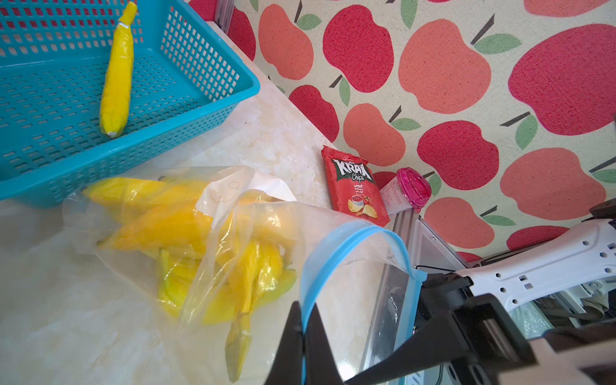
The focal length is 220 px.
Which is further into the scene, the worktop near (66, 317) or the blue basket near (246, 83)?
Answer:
the blue basket
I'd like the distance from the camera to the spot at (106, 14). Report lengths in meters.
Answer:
0.339 meters
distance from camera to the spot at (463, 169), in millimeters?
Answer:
539 millimeters
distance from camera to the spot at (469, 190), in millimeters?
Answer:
559 millimeters
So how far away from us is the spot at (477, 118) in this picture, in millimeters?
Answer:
474 millimeters
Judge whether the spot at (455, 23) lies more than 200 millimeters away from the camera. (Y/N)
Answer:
Y
